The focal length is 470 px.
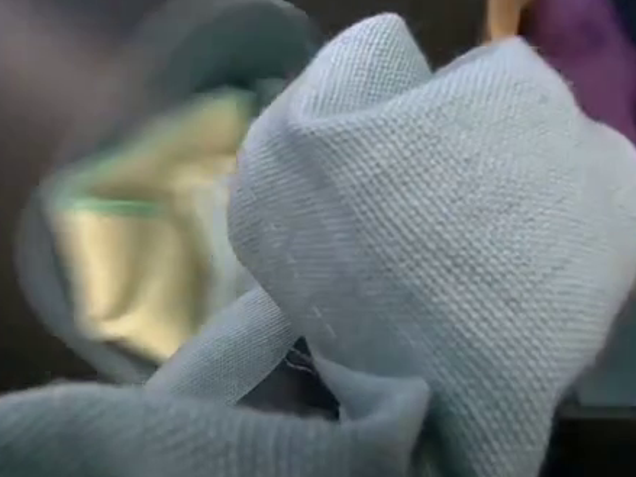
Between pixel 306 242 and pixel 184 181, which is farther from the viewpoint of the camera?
pixel 184 181

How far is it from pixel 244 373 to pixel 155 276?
16.9 cm

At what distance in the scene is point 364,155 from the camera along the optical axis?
0.06 metres

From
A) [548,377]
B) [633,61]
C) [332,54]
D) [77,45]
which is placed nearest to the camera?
[548,377]

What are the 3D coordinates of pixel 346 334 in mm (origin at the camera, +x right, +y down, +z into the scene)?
(4, 14, 69)

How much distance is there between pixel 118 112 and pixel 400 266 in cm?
36.3

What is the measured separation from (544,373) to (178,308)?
0.22 m

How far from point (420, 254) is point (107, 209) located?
0.22m

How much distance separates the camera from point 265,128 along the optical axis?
76 millimetres

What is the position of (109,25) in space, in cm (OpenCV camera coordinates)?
(-16.2, -16.6, 36.6)

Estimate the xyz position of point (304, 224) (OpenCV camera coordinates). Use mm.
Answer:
(-2, -2, 71)

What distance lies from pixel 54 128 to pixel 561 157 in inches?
15.86

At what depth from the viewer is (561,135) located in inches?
2.74

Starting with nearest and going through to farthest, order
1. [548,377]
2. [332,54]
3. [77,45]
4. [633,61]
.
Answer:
[548,377]
[332,54]
[633,61]
[77,45]

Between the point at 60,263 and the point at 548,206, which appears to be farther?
the point at 60,263

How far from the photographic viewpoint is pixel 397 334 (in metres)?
0.06

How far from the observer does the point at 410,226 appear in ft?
0.20

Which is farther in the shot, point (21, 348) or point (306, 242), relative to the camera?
point (21, 348)

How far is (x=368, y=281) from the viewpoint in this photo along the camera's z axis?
65 millimetres

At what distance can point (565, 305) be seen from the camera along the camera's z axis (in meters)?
0.06

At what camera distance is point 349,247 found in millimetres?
66

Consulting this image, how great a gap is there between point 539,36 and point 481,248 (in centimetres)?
21.5

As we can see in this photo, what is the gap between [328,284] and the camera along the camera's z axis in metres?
0.07
